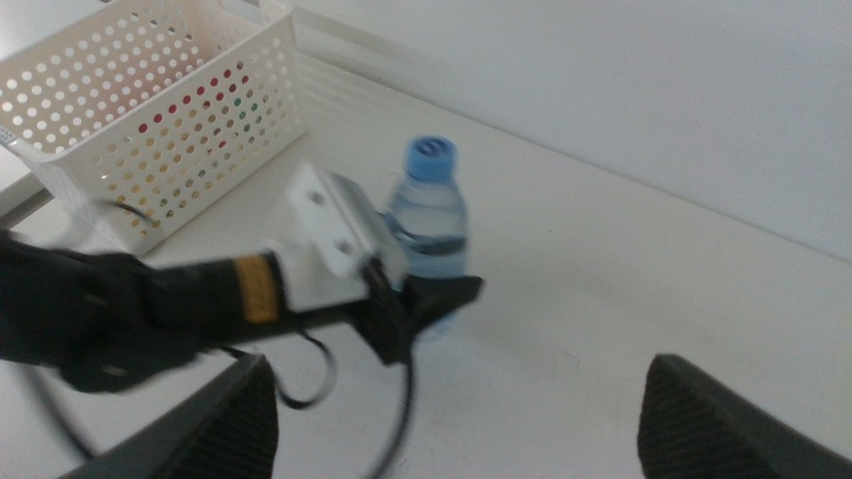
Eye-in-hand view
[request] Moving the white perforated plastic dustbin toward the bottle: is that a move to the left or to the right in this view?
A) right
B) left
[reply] A
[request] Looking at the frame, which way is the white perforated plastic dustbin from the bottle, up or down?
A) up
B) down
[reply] A
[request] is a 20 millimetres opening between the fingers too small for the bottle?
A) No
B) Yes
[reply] B
